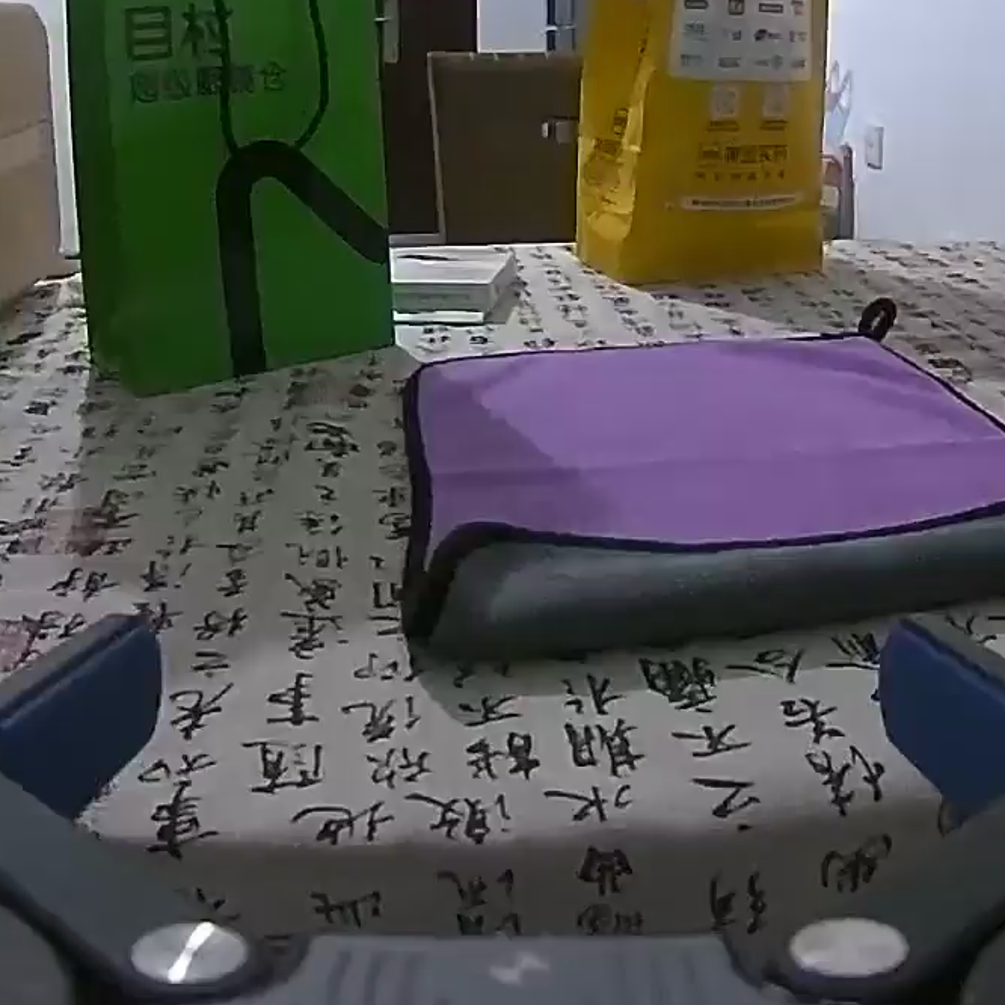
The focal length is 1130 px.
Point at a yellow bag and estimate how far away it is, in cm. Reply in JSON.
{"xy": [700, 47], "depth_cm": 78.6}
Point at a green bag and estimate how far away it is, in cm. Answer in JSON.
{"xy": [224, 33], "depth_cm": 58.0}
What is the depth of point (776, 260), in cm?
87.1
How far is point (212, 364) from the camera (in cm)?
61.6
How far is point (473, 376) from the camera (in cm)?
60.6
